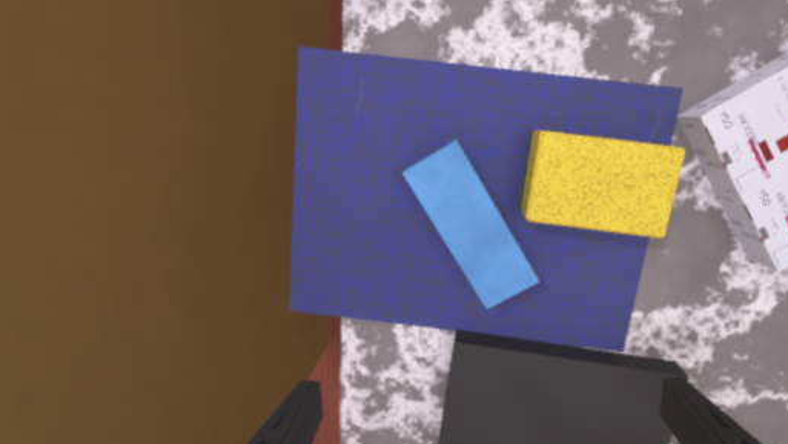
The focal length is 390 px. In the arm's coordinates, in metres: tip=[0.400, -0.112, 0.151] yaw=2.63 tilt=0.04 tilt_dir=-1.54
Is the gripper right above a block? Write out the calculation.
Block: pixel (470, 223)
Going straight down, the gripper lands at: (469, 222)
Offset right in the image: about 0.000 m
Offset up in the image: about -0.001 m
Image right, in the arm's axes = (cos(yaw), sin(yaw)) = (cos(2.63), sin(2.63)) = (-0.872, 0.490)
Image up, in the arm's axes = (-sin(yaw), cos(yaw)) = (-0.490, -0.872)
Move = offset right * image right + offset up * image up = 0.000 * (-0.872, 0.490) + (-0.001) * (-0.490, -0.872) = (0.000, 0.001) m
Goal = tip + move = (0.400, -0.112) + (0.000, 0.001) = (0.400, -0.111) m
Distance to move = sqrt(0.000^2 + 0.001^2) = 0.001 m
Lined up (within 0.02 m)? 0.001 < 0.02, so yes
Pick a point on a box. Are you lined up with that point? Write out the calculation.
Box: pixel (550, 441)
Going straight down, the gripper lands at: (469, 222)
Offset right in the image: about 0.076 m
Offset up in the image: about -0.225 m
Image right, in the arm's axes = (cos(yaw), sin(yaw)) = (cos(2.63), sin(2.63)) = (-0.872, 0.490)
Image up, in the arm's axes = (-sin(yaw), cos(yaw)) = (-0.490, -0.872)
Move = offset right * image right + offset up * image up = 0.076 * (-0.872, 0.490) + (-0.225) * (-0.490, -0.872) = (0.044, 0.233) m
Goal = tip + move = (0.400, -0.112) + (0.044, 0.233) = (0.444, 0.121) m
Distance to move = sqrt(0.044^2 + 0.233^2) = 0.237 m
Lined up (within 0.02 m)? 0.237 >= 0.02, so no
